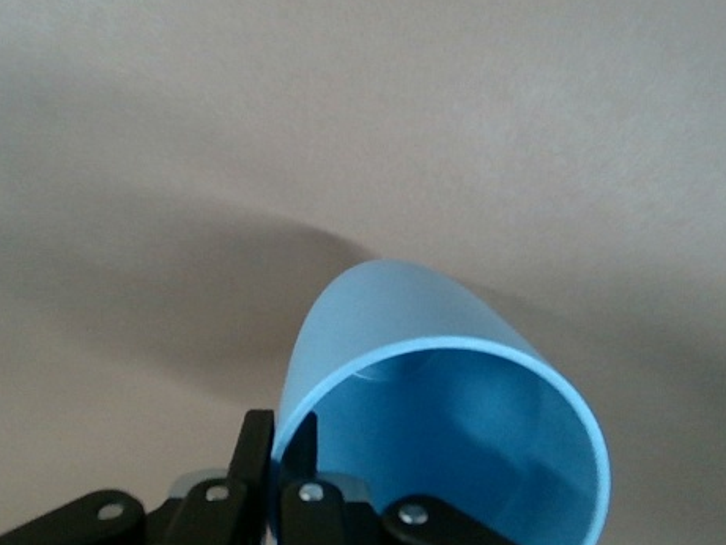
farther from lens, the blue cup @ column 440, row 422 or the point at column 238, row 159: The point at column 238, row 159.
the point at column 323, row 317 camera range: 18.5 centimeters.
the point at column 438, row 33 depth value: 25.1 centimeters.
